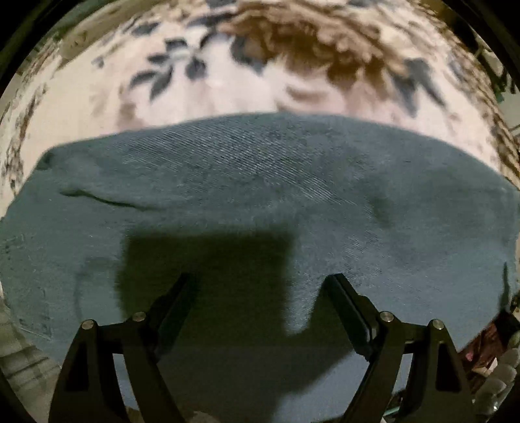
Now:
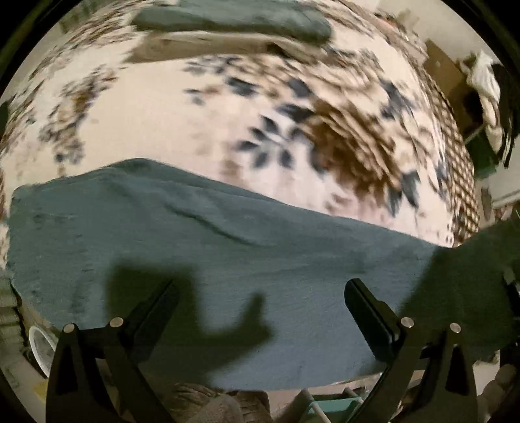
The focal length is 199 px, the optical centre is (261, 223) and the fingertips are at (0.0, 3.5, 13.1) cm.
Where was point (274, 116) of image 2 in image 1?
[182, 34]
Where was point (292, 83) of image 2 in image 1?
[209, 1]
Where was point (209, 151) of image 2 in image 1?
[104, 107]
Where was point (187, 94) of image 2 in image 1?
[93, 64]
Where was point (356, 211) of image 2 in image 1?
[341, 107]
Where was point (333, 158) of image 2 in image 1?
[275, 43]
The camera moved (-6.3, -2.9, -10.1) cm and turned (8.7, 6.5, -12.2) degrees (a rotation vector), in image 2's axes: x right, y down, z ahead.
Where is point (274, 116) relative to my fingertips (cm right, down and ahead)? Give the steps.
In image 1: (182, 34)
Lens distortion: too large to triangulate
Estimated depth ≈ 22.0 cm
Right of the camera ≈ 1.6 cm
Down from the camera ≈ -13.1 cm
From the fingertips = (right, down, depth) - fingertips = (1.6, -13.1, 22.0) - (0.0, 3.5, 13.1) = (1.6, -16.6, 8.9) cm
Would the fingertips close on that exact spot? no
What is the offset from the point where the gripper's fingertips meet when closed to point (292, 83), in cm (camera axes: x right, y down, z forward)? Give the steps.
In image 1: (209, 1)
Lens distortion: too large to triangulate
Estimated depth ≈ 23.4 cm
Right of the camera ≈ 4.5 cm
Down from the camera ≈ -20.2 cm
From the fingertips = (right, down, depth) - fingertips = (4.5, -20.2, 23.4) - (0.0, 3.5, 13.1) = (4.5, -23.7, 10.3) cm
Would the fingertips close on that exact spot? no
